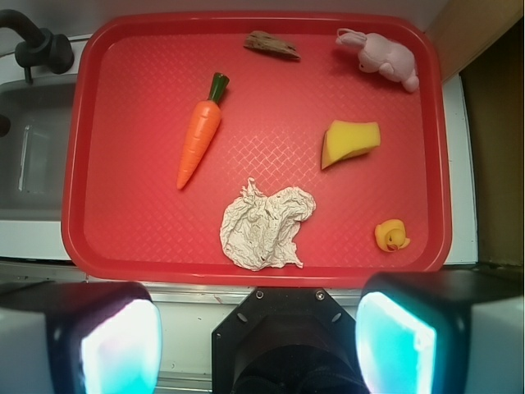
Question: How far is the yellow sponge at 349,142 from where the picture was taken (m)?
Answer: 0.276 metres

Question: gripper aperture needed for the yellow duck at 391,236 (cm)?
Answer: 2.9 centimetres

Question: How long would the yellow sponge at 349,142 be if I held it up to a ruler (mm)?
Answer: 63 millimetres

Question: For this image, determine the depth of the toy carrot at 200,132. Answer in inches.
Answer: 11.5 inches

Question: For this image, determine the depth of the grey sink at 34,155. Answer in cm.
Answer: 32.1 centimetres

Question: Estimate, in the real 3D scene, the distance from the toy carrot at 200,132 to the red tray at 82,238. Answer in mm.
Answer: 179 millimetres

